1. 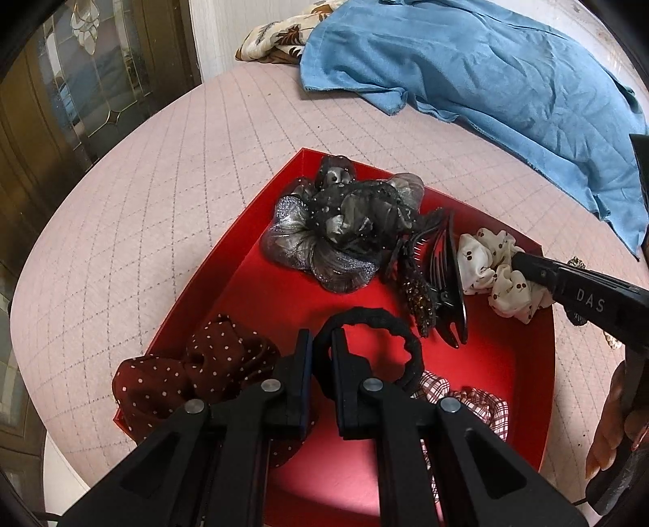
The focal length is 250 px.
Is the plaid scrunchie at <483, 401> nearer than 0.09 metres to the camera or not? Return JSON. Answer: {"answer": false}
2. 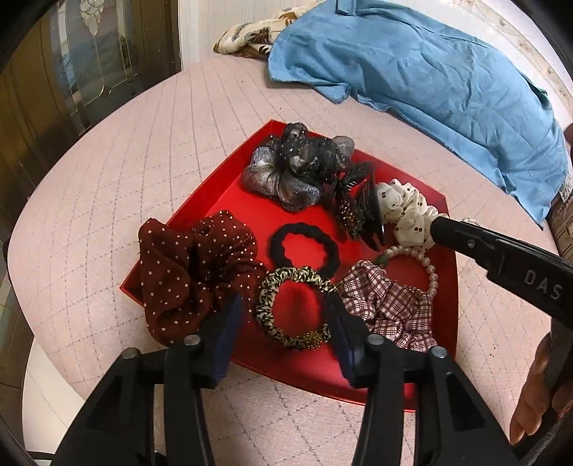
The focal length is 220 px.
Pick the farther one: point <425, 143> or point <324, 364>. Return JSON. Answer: {"answer": "point <425, 143>"}
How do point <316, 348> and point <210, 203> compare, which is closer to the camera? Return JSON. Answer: {"answer": "point <316, 348>"}
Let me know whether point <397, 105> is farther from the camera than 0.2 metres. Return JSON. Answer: {"answer": true}
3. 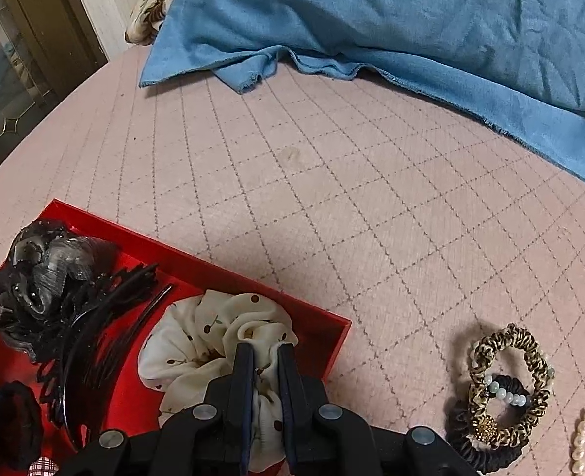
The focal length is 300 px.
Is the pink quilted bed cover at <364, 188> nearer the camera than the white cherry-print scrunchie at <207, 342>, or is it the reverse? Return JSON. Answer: {"answer": "white cherry-print scrunchie"}
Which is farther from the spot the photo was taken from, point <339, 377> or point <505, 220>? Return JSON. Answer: {"answer": "point <505, 220>"}
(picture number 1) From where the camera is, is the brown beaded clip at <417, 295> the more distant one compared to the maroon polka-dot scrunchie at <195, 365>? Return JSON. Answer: {"answer": true}
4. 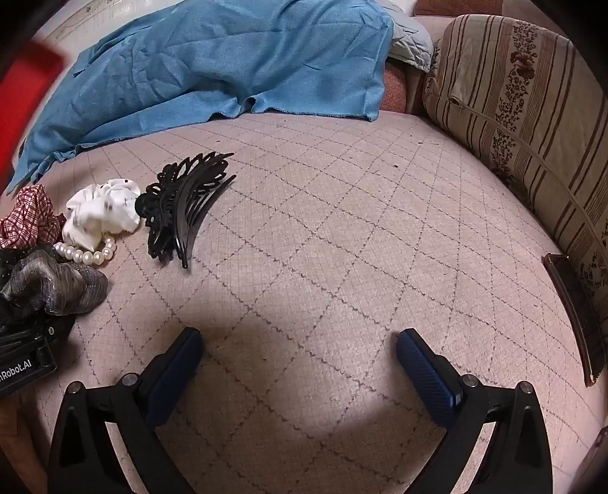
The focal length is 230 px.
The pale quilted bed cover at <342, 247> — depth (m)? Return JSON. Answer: {"answer_m": 0.147}
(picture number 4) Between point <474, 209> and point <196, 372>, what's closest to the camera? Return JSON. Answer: {"answer": "point <196, 372>"}
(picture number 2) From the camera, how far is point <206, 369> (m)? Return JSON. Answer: {"answer_m": 0.060}
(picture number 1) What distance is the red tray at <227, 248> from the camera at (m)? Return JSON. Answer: {"answer_m": 0.145}
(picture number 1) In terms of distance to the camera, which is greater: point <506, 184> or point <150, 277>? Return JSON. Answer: {"answer": "point <506, 184>"}
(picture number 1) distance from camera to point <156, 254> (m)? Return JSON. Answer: {"answer_m": 0.175}
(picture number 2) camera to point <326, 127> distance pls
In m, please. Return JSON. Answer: {"answer_m": 0.314}
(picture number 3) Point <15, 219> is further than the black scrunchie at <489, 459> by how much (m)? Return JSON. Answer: {"answer_m": 0.142}
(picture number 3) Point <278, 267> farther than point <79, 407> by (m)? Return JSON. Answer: {"answer_m": 0.078}
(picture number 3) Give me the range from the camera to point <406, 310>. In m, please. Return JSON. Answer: {"answer_m": 0.157}
